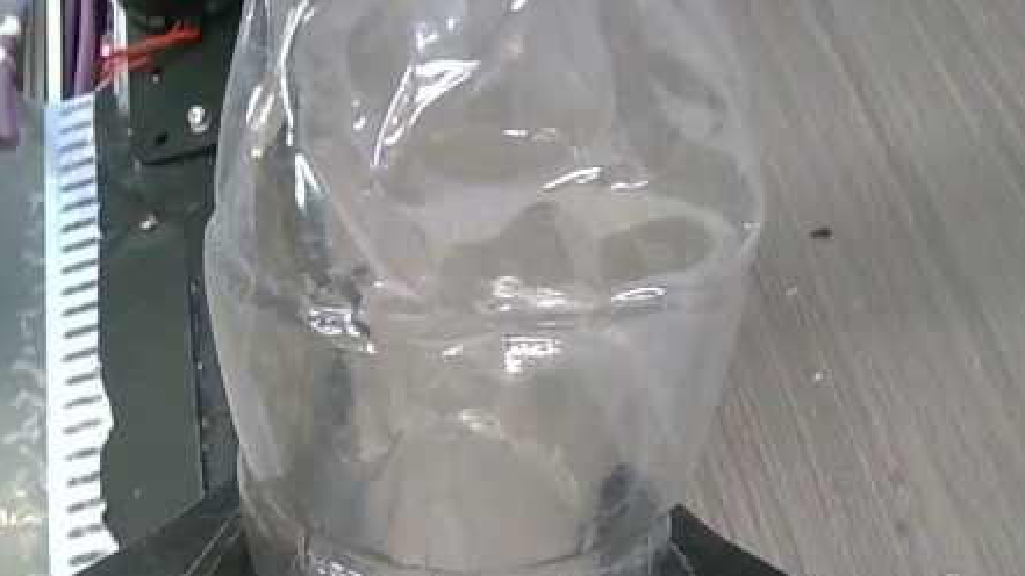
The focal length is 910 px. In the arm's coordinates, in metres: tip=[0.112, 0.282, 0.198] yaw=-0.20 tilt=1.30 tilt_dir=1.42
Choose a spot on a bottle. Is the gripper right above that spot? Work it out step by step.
Bottle: at (486, 228)
Going straight down, the gripper lands at: (449, 477)
Error right in the image: about 0.018 m
Error up in the image: about -0.003 m
Image right, in the arm's axes = (cos(yaw), sin(yaw)) = (cos(-0.20), sin(-0.20)) = (0.980, -0.199)
Image up, in the arm's axes = (-sin(yaw), cos(yaw)) = (0.199, 0.980)
Move = error right * image right + error up * image up = 0.018 * (0.980, -0.199) + (-0.003) * (0.199, 0.980) = (0.017, -0.007) m
Goal = tip + move = (0.112, 0.282) + (0.017, -0.007) = (0.129, 0.275) m
Length of the move = sqrt(0.017^2 + (-0.007)^2) = 0.018 m
Lined up (within 0.02 m)? 0.018 < 0.02, so yes
